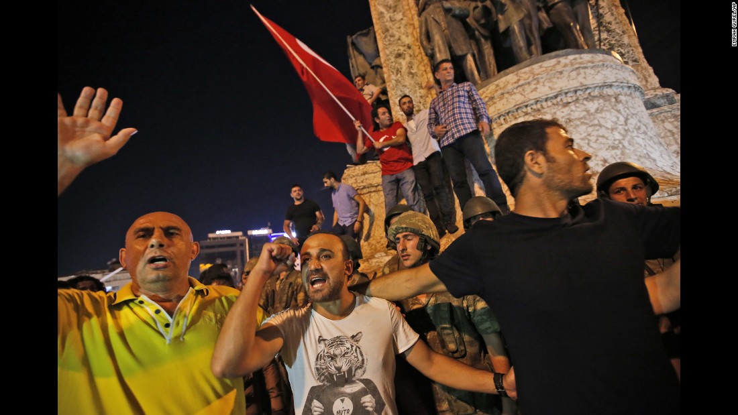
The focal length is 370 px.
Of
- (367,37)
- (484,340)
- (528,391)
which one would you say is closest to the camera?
(528,391)

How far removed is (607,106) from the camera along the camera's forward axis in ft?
18.7

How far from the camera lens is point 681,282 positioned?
1.43 m

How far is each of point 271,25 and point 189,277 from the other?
5.15m

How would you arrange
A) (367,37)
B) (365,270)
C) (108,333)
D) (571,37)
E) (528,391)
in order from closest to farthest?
(528,391) → (108,333) → (365,270) → (571,37) → (367,37)

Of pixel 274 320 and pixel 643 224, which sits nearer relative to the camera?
pixel 643 224

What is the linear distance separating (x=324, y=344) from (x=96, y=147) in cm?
130

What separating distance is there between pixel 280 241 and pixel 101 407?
1023 millimetres

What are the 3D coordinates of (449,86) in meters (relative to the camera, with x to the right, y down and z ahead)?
(1.10, -1.65, 5.07)

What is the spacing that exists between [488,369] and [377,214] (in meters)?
4.69

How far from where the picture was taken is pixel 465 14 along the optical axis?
7223mm

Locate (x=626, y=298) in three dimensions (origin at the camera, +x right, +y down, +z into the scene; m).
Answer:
(0.94, 0.33, 1.36)

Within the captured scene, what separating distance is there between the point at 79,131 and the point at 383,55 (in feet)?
25.9

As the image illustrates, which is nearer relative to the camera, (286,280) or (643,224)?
(643,224)

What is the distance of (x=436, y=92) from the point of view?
25.4ft

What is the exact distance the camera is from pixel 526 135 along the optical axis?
1.71 m

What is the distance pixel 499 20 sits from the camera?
714 centimetres

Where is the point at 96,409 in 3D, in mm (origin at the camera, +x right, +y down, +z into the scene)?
(-1161, 863, 1590)

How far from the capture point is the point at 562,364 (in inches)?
53.4

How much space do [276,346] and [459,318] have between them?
1.20m

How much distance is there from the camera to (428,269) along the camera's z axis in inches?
70.2

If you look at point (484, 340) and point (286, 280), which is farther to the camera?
point (286, 280)

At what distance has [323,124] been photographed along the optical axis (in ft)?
21.6
